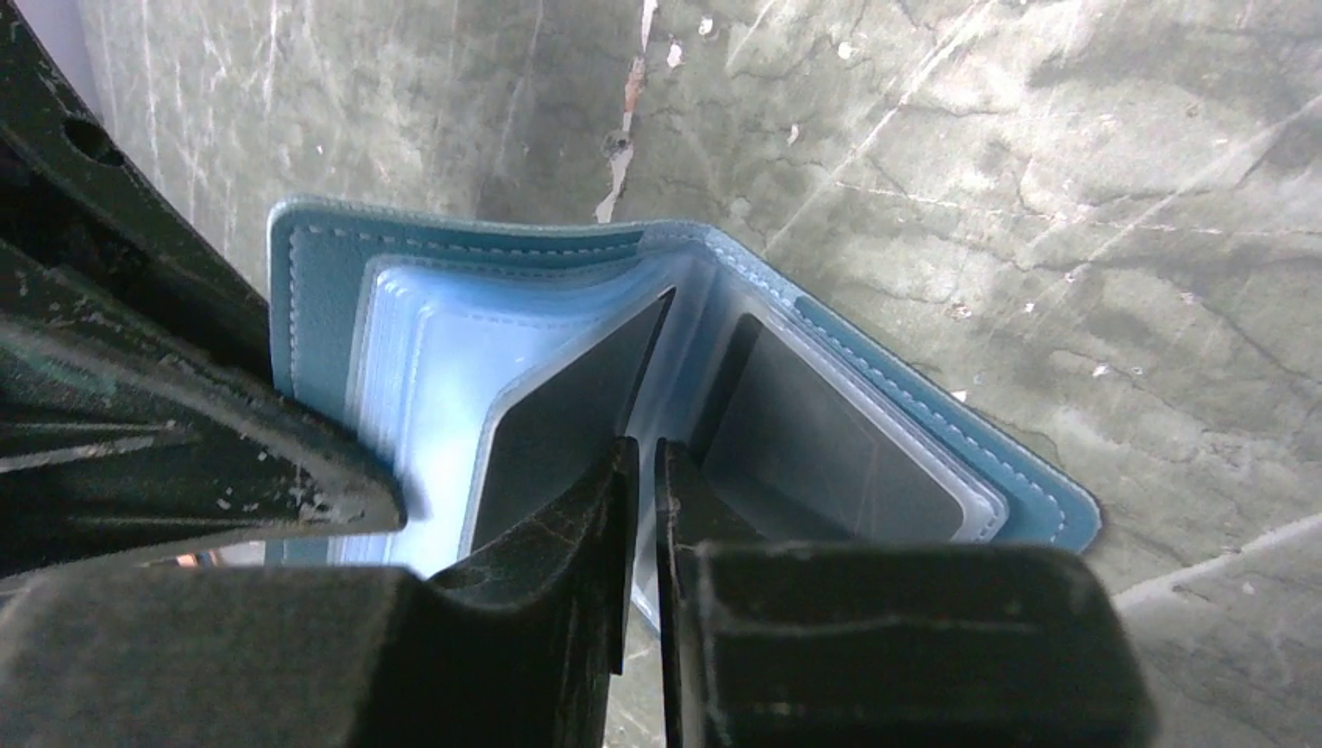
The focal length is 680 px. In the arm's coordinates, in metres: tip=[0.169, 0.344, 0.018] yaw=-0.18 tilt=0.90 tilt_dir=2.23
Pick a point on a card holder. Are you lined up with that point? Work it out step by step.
Card holder: pixel (498, 343)
Where the gripper would land if it went straight down: (647, 455)
Error right in the image ~ 0.005 m (measured parallel to the ground, though from here the point appears left of the landing spot)
Error up in the image ~ 0.034 m
Image right, in the arm's axes = (cos(yaw), sin(yaw)) = (cos(-0.18), sin(-0.18)) = (0.984, -0.179)
Image up, in the arm's axes = (-sin(yaw), cos(yaw)) = (0.179, 0.984)
Move = error right * image right + error up * image up = 0.005 * (0.984, -0.179) + 0.034 * (0.179, 0.984) = (0.011, 0.033) m
New position = tip + move = (0.169, 0.344) + (0.011, 0.033) = (0.180, 0.377) m
Distance to move = sqrt(0.011**2 + 0.033**2) = 0.035 m
Lined up (within 0.02 m)? 0.035 >= 0.02, so no
